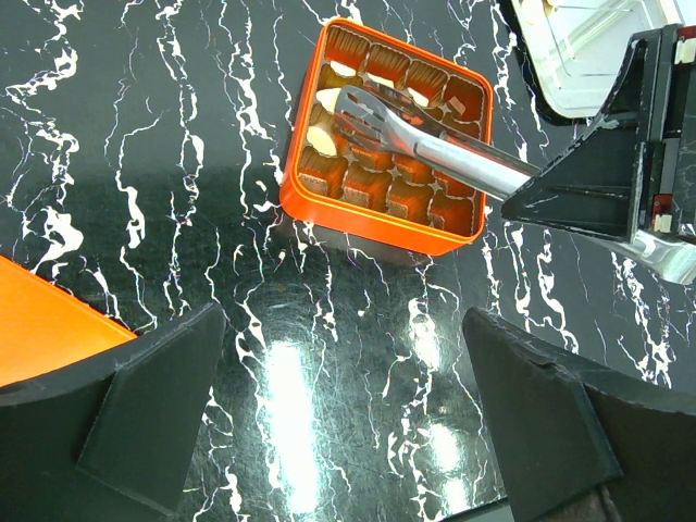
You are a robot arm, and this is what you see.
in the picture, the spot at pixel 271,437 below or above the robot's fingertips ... below
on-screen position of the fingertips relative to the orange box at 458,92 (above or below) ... below
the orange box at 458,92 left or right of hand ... right
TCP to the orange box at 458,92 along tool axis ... 0.339 m
